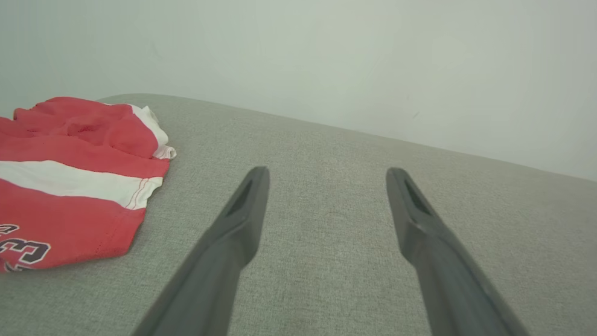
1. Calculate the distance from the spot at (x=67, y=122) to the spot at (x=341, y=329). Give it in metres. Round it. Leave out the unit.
0.33
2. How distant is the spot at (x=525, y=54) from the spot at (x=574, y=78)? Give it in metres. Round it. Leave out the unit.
0.14
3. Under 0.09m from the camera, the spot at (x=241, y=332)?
nope
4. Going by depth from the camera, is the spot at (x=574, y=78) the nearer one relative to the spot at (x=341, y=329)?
nope
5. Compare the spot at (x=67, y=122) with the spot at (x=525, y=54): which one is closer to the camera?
spot at (x=67, y=122)
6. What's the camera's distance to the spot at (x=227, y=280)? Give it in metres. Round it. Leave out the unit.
0.07
